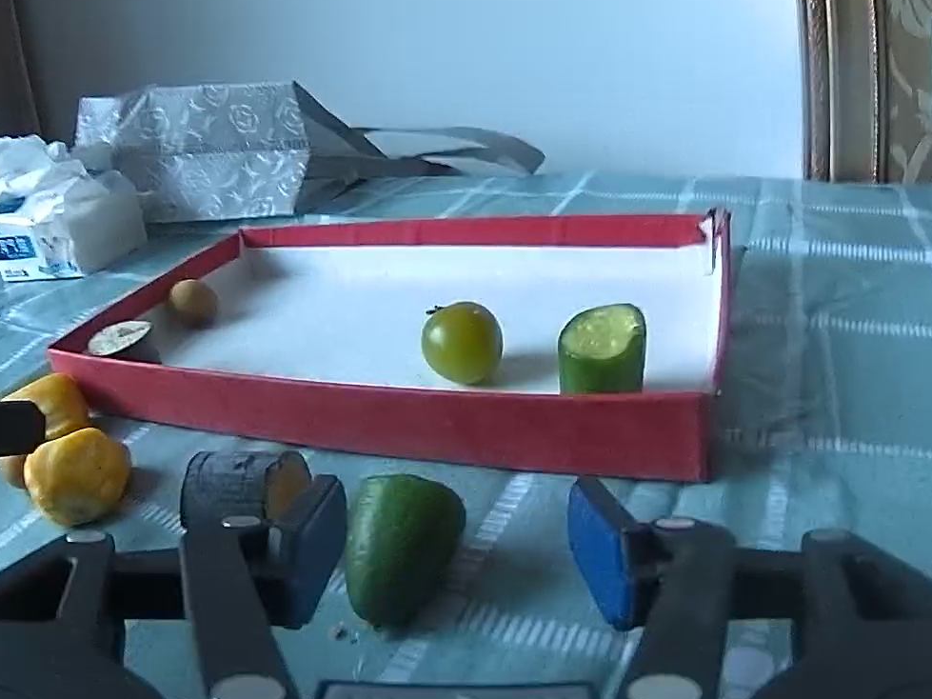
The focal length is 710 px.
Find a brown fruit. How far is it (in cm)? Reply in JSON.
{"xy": [193, 302], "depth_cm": 39.4}
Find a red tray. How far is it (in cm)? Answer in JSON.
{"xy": [309, 353], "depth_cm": 35.2}
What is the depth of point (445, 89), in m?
0.816
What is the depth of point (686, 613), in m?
0.070
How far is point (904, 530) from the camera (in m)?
0.183
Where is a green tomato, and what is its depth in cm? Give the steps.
Position in the image: (463, 336)
Edges: (422, 343), (502, 343)
Apparent size = 502 - 422 = 80 px
True size: about 3.4 cm
Depth = focal length * true size / apparent size = 710 * 3.4 / 80 = 30.2 cm
